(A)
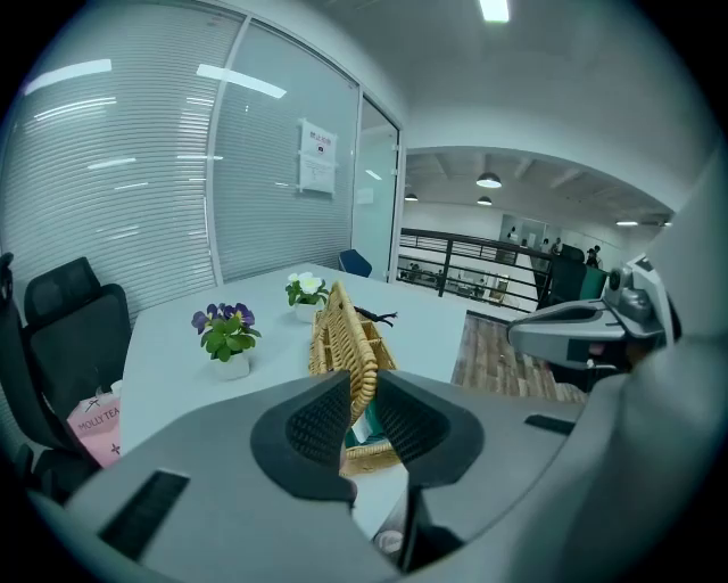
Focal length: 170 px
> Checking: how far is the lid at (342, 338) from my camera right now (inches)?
5.3 inches
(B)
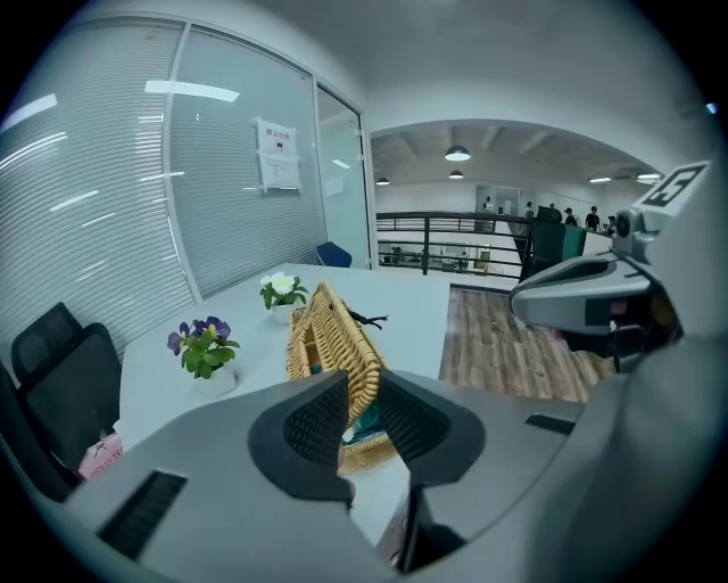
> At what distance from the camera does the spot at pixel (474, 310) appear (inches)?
69.4 inches
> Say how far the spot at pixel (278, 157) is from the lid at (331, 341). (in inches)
51.1 inches
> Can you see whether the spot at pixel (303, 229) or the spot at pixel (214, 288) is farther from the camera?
The spot at pixel (303, 229)
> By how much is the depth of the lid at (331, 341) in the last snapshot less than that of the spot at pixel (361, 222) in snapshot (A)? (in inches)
78.3 inches
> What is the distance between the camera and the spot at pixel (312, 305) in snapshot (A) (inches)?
18.0 inches
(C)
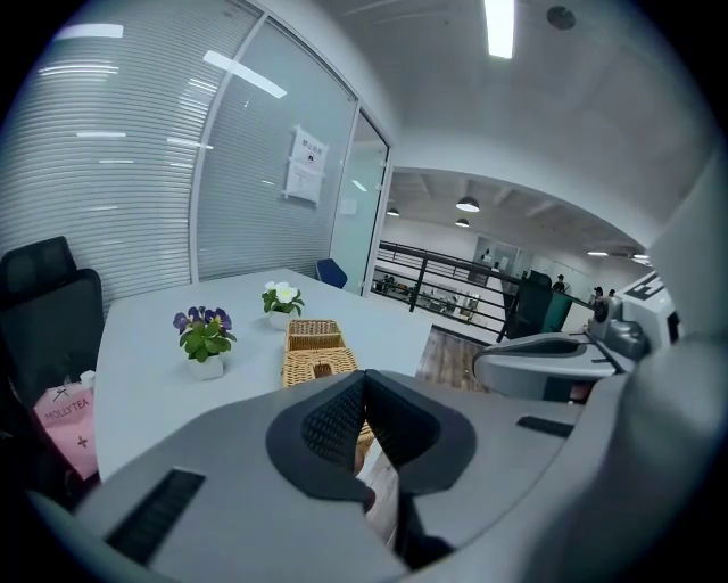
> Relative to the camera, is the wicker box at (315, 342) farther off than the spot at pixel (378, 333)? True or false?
False
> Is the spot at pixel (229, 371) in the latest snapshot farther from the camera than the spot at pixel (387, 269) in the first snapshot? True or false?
False
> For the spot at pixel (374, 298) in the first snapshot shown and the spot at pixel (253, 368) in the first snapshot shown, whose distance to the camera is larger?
The spot at pixel (374, 298) in the first snapshot shown
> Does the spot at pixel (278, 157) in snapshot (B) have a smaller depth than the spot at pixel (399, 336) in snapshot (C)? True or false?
False
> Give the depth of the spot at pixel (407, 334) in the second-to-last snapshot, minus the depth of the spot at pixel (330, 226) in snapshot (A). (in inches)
-35.2 inches
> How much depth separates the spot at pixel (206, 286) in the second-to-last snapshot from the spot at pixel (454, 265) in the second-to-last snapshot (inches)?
76.6 inches
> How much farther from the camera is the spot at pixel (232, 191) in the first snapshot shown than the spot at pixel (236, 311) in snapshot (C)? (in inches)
5.5 inches
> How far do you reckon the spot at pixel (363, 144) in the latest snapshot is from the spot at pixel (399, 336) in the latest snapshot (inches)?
80.6 inches
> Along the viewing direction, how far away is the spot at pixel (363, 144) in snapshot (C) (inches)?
62.1 inches
